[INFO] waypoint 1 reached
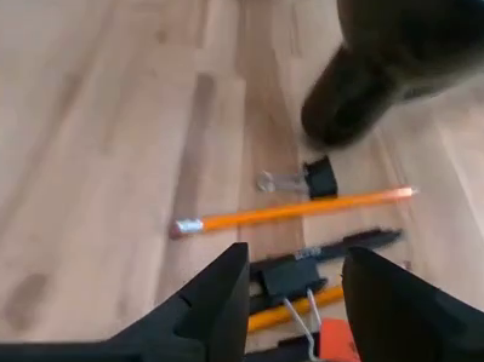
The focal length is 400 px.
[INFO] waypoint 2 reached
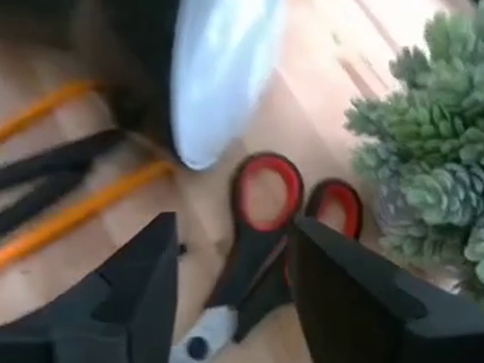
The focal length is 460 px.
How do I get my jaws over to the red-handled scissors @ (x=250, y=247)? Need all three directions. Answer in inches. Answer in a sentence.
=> The arm brings its fingertips to the red-handled scissors @ (x=250, y=247) by translating the gripper 1 inch to the right, 3 inches down and 4 inches forward.
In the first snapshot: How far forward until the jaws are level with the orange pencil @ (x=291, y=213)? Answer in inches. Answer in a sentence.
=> Looking down the gripper's axis, the fingertips are behind the orange pencil @ (x=291, y=213) by 6 inches.
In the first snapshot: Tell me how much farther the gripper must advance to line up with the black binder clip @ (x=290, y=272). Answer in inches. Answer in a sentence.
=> Along the tool axis, the black binder clip @ (x=290, y=272) sits beyond the tool tip by 4 inches.
